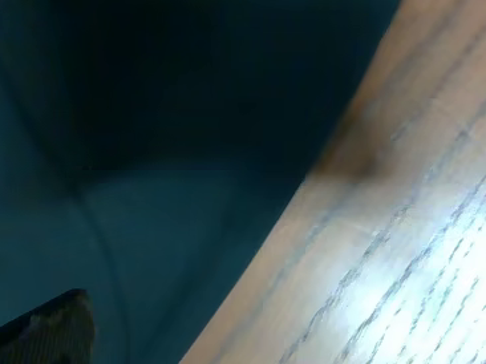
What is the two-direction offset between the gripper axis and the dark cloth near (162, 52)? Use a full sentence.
It's 4.9 centimeters to the left and 4.5 centimeters up in the gripper's frame.
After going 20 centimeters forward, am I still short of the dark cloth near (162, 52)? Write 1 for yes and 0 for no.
0
